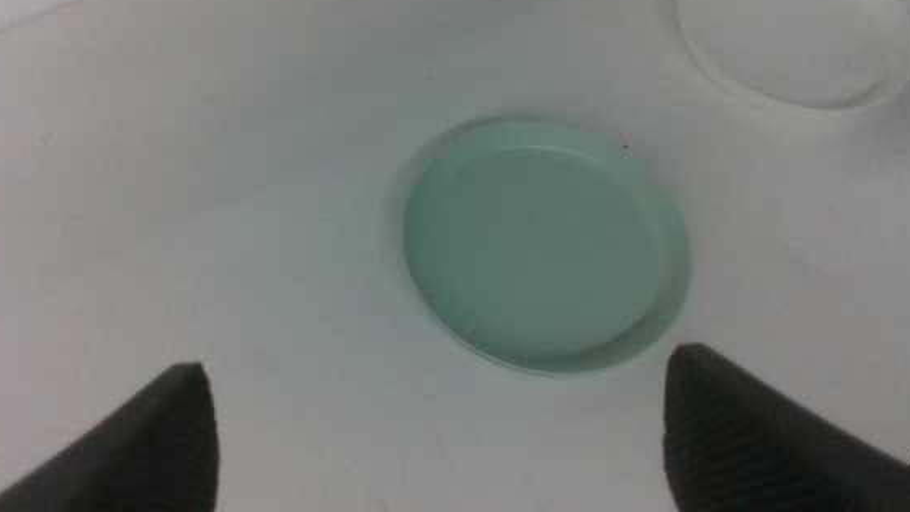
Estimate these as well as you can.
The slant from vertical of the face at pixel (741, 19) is 90°.
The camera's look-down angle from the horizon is 61°.
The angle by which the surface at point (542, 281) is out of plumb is 89°.
